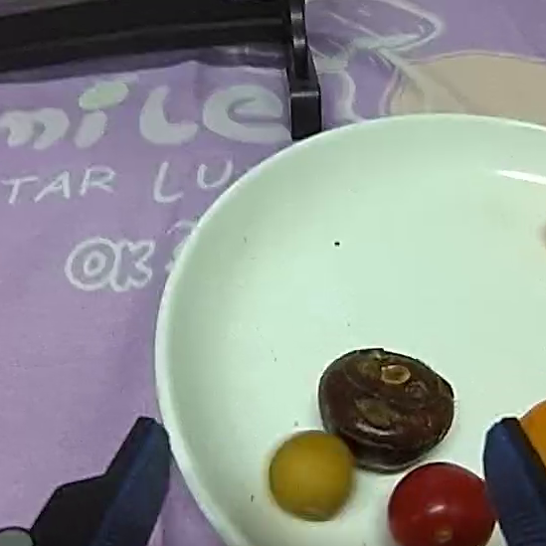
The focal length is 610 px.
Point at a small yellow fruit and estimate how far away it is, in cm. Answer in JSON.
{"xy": [310, 470], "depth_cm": 16.2}
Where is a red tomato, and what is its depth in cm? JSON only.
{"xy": [443, 519], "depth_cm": 14.5}
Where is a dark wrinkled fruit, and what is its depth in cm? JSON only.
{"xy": [382, 403], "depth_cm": 17.6}
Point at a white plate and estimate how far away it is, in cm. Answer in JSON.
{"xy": [410, 237], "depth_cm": 26.5}
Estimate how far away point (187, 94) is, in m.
0.347
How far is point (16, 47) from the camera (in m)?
0.338
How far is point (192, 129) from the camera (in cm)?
31.9
